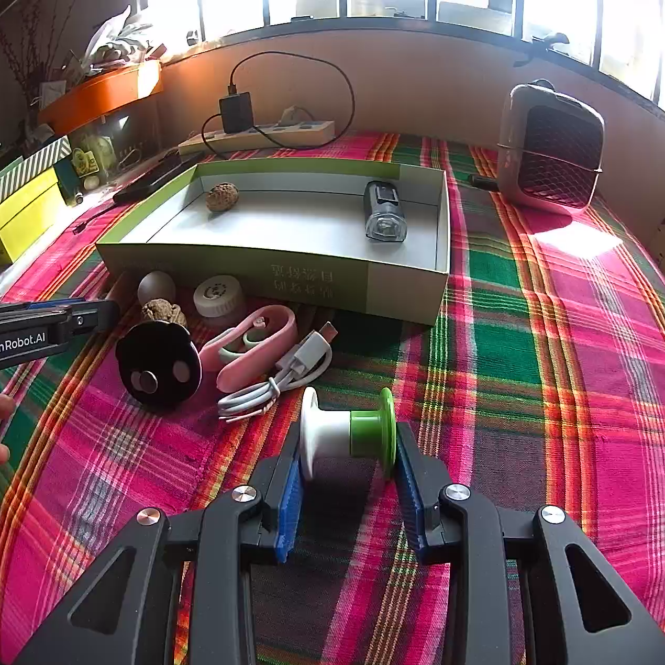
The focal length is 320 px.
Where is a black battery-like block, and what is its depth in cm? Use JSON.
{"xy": [236, 107], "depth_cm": 36.6}
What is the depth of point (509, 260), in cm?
20.7
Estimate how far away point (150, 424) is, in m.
0.130
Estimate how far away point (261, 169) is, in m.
0.257
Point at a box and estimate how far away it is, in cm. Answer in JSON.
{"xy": [294, 240], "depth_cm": 21.7}
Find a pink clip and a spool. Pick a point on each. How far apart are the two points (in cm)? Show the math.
Pink clip: pixel (242, 372), depth ≈ 13.4 cm
Spool: pixel (329, 433), depth ≈ 9.9 cm
Offset in the image plane ≈ 4.3 cm
Depth offset = 13.4 - 9.9 = 3.5 cm
Total distance = √(offset in the image plane² + depth offset²) = √(4.3² + 3.5²) = 5.5 cm
